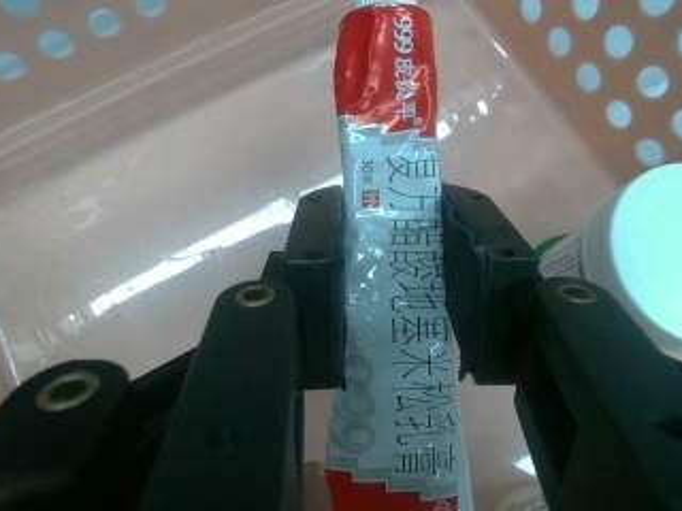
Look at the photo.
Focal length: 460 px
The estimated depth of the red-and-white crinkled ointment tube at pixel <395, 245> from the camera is 4 in.
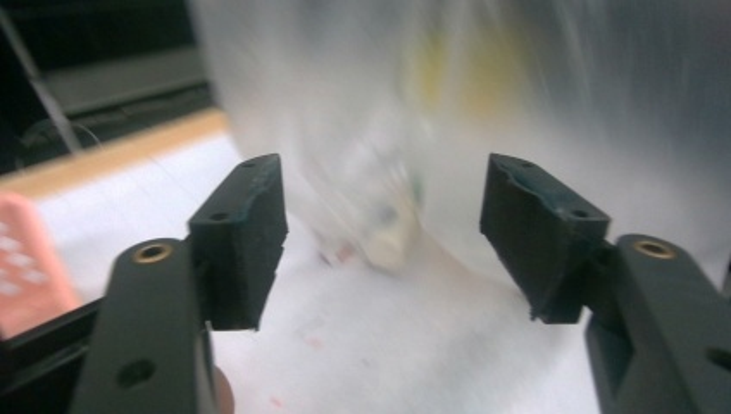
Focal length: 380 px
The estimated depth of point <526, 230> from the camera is 4 in.
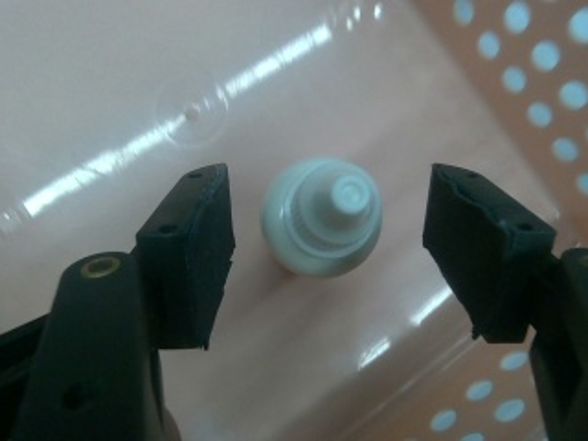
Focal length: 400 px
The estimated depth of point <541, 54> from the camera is 5 in.
